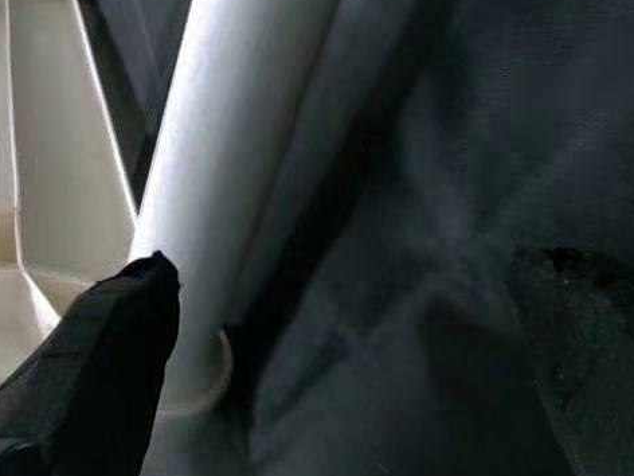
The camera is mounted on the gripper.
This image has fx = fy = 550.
(1) Distance from camera: which is greater, the spot at pixel [524, 172] or the spot at pixel [114, 285]?
[A] the spot at pixel [524, 172]
[B] the spot at pixel [114, 285]
Solution: [A] the spot at pixel [524, 172]
(2) Looking at this photo, would you say the spot at pixel [277, 336] is nearer to the camera than the leg at pixel [257, 70]?
[A] Yes
[B] No
Solution: [B] No
(3) Need the closer of the spot at pixel [623, 186] and the spot at pixel [216, 136] to the camera.
[A] the spot at pixel [216, 136]
[B] the spot at pixel [623, 186]
Solution: [B] the spot at pixel [623, 186]
(4) Distance from the leg at pixel [257, 70] to the spot at pixel [623, 186]?
[A] 4.5cm
[B] 12.4cm
[C] 7.4cm
[D] 2.7cm
Solution: [C] 7.4cm
